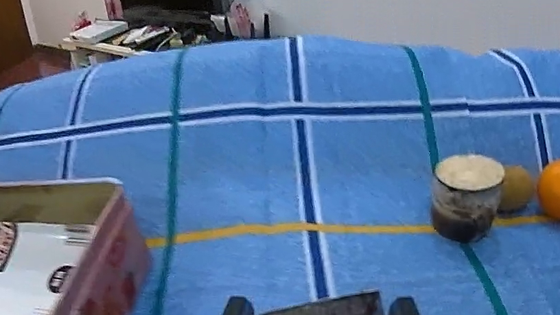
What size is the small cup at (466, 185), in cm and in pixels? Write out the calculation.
Physical span ≈ 4.7 cm
Edge pixels: (460, 242), (470, 154)
Span in the image = √((470 − 460)² + (242 − 154)²) = 89 px
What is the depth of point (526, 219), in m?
0.22
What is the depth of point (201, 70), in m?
0.26
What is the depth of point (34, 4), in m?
2.97
